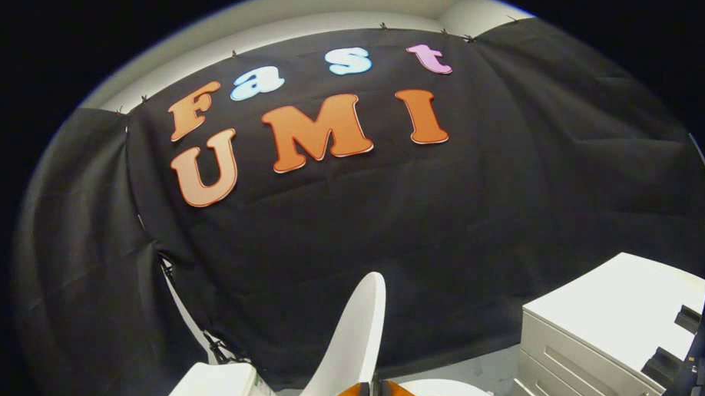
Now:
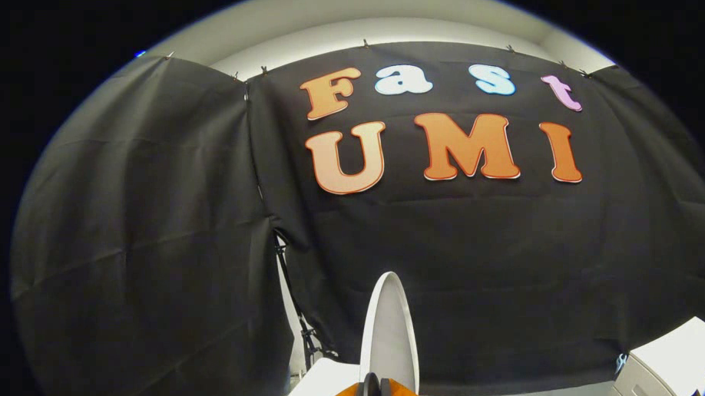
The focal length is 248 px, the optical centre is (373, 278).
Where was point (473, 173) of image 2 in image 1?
[322, 156]
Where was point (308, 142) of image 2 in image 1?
[172, 163]
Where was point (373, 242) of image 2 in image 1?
[242, 244]
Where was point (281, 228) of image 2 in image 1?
[164, 250]
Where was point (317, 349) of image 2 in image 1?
[230, 359]
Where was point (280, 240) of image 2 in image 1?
[166, 262]
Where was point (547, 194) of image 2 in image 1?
[407, 160]
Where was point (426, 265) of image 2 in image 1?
[296, 257]
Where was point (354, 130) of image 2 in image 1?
[209, 141]
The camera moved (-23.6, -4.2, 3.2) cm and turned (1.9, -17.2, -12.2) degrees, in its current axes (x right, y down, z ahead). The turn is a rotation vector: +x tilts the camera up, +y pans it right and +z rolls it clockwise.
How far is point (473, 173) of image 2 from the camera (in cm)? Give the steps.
In image 1: (322, 156)
Lens distortion: too large to triangulate
Depth ≈ 88.0 cm
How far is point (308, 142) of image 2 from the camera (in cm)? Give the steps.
In image 1: (172, 163)
Lens distortion: too large to triangulate
Depth ≈ 95.7 cm
